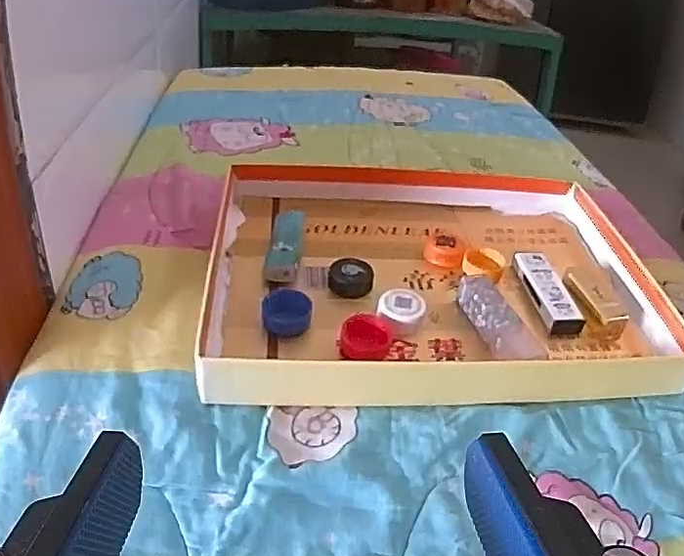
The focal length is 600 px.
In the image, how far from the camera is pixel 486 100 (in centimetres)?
79.3

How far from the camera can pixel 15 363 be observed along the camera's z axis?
0.322 m

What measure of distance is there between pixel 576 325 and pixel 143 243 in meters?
0.309

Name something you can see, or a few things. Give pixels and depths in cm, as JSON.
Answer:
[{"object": "white cap", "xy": [400, 306], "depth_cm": 36.8}, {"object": "white-black box", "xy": [549, 291], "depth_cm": 39.4}, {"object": "blue cap", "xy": [287, 311], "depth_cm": 36.6}, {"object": "red cap", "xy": [363, 338], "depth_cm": 35.8}, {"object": "shallow cardboard tray", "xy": [447, 382], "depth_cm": 30.8}, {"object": "teal lighter", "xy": [285, 247], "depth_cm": 40.6}]

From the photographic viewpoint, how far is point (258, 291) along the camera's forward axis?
387 mm

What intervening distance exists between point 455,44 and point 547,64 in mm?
783

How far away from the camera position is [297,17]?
1187 millimetres

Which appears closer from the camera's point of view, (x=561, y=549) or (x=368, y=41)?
(x=561, y=549)

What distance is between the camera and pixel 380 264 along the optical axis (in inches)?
16.67

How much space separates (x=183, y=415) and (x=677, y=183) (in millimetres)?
2194

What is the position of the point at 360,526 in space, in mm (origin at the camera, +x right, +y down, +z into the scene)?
(9, 111, 256)

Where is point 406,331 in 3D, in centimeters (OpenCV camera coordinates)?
(3.9, 3.2, 36.3)

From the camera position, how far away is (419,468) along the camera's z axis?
0.284 m

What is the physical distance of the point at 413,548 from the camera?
24.9cm

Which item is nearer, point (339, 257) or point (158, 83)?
point (339, 257)

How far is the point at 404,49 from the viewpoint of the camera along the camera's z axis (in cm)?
193.5

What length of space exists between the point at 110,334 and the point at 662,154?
244.8cm

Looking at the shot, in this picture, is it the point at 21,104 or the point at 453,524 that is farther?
the point at 21,104
